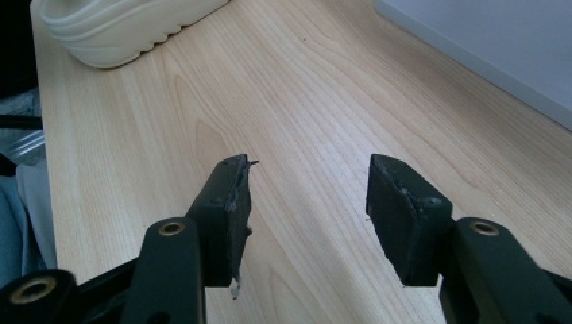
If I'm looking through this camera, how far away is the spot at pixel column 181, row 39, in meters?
0.279 m
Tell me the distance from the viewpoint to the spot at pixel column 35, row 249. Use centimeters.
21.5 cm
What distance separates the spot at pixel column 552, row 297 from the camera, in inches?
2.0 in
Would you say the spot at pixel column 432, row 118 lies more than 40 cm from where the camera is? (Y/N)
N
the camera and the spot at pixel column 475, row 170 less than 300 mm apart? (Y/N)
Y
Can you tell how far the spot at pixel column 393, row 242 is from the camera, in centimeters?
8.5 cm
